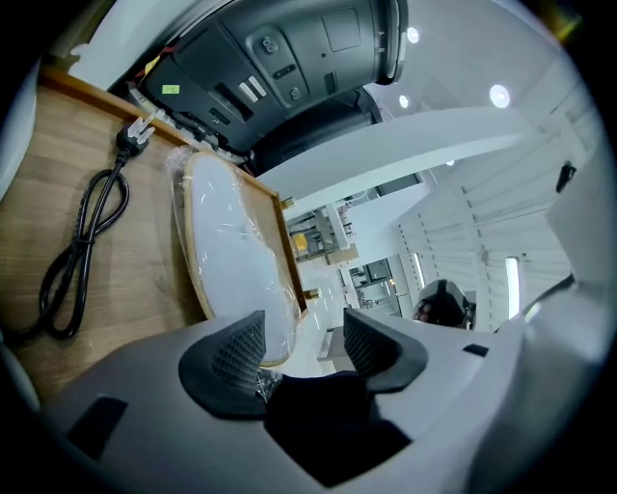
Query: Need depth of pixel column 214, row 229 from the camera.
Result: 0.13 m.
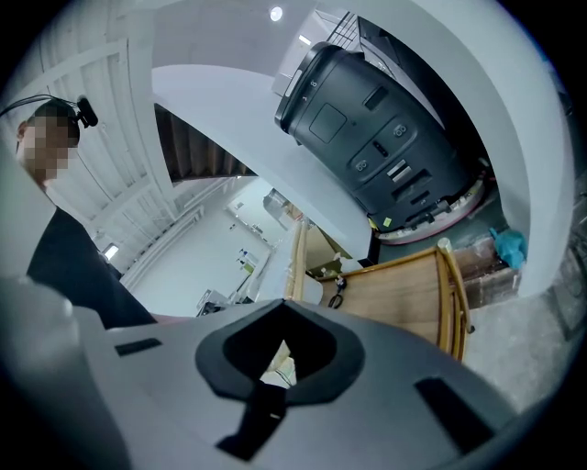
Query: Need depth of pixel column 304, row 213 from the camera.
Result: 0.80 m.
